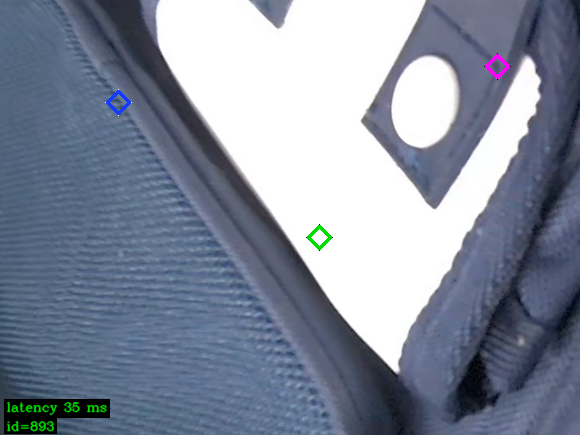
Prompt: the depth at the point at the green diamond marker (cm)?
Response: Approximately 12.3 centimetres.

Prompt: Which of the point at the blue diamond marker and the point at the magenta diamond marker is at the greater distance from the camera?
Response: The point at the blue diamond marker.

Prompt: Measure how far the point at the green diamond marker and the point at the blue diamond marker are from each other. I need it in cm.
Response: Approximately 7.2 centimetres.

